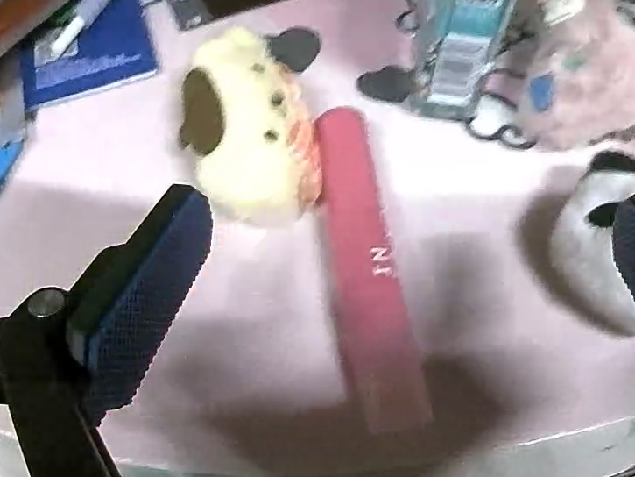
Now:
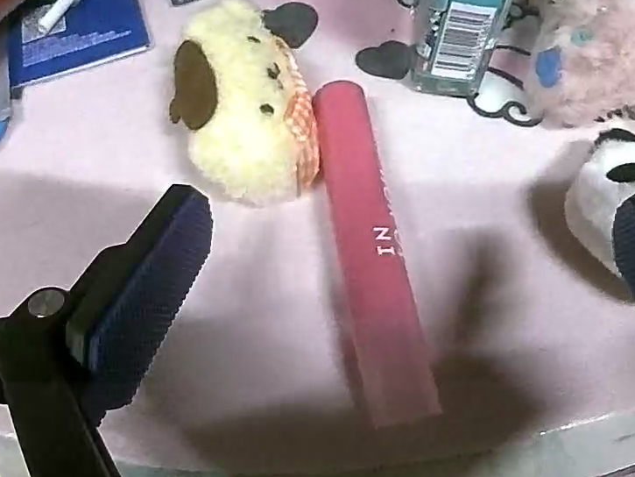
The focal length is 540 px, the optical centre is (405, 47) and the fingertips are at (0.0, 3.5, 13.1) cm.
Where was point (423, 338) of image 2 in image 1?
[417, 351]
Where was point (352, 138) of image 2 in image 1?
[352, 163]
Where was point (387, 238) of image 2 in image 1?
[384, 258]
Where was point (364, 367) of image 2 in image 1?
[360, 378]
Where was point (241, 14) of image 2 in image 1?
[246, 43]
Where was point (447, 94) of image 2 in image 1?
[444, 117]
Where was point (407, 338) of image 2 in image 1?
[402, 351]
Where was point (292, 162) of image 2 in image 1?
[294, 186]
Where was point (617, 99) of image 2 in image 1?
[609, 123]
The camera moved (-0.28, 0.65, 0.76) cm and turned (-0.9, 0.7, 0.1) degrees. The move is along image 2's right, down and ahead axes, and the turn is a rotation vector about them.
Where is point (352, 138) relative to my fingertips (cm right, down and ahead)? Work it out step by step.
Match in image 1: (352, 163)
Lens distortion: too large to triangulate
Depth by eye: about 15.4 cm
Right of the camera = (x - centre x) * depth / focal length = (352 - 405) * 15.4 / 540 = -1.5 cm
Down from the camera = (y - centre y) * depth / focal length = (138 - 47) * 15.4 / 540 = 2.6 cm
From the fingertips = (right, down, depth) - fingertips = (-1.5, 2.6, 15.4) - (0.0, 3.5, 13.1) = (-1.5, -0.9, 2.3) cm
Between the fingers? no
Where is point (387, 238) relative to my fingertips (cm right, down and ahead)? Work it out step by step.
Match in image 1: (384, 258)
Lens distortion: too large to triangulate
Depth by eye: about 13.3 cm
Right of the camera: about -0.5 cm
Down from the camera: about 4.9 cm
From the fingertips = (right, down, depth) - fingertips = (-0.5, 4.9, 13.3) - (0.0, 3.5, 13.1) = (-0.5, 1.4, 0.2) cm
Between the fingers? maybe
